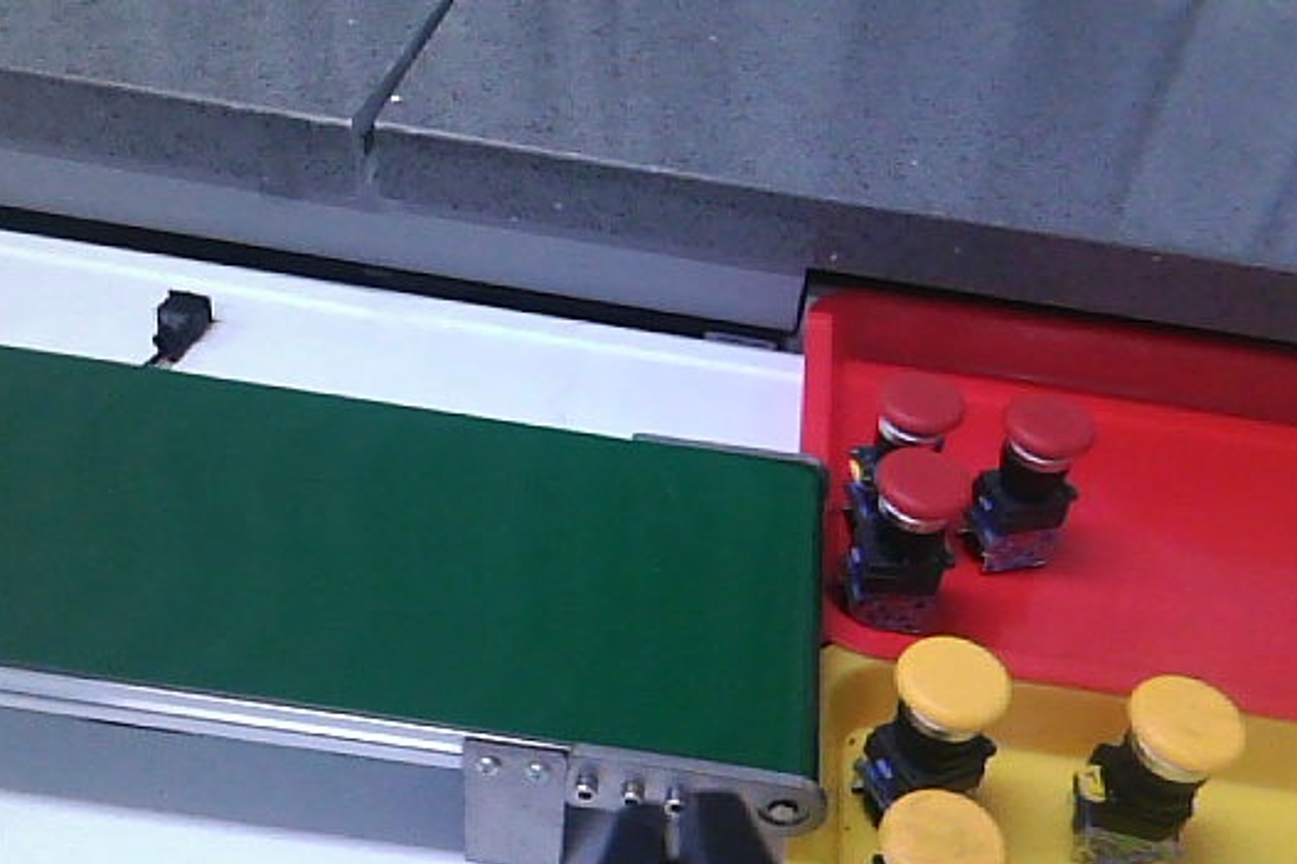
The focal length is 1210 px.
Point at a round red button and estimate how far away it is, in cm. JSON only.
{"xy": [921, 486], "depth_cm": 46.0}
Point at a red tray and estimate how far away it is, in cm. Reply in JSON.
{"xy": [1266, 530], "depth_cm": 57.7}
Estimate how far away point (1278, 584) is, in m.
0.552
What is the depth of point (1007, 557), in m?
0.532
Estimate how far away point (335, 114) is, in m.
0.582
